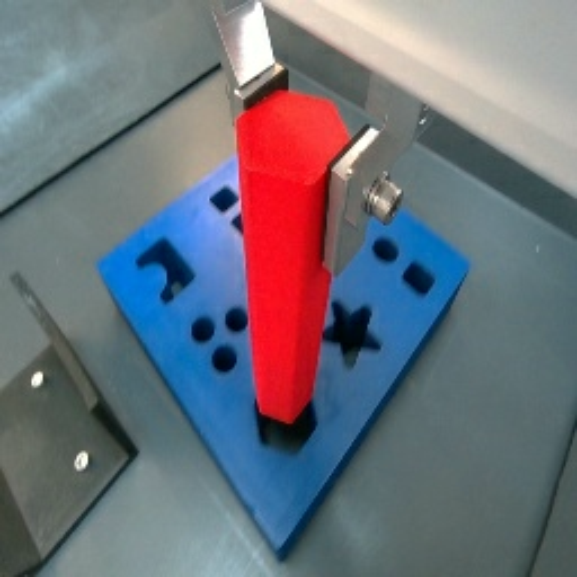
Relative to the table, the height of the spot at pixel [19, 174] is 18 millimeters.
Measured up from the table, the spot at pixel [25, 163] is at 21 millimeters.
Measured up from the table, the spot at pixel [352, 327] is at 35 millimeters.
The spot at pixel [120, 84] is 32 millimeters above the table.
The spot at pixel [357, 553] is 0 millimeters above the table.
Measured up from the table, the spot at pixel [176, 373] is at 50 millimeters.
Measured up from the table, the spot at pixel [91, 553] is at 0 millimeters.
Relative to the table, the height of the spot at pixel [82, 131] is 19 millimeters.
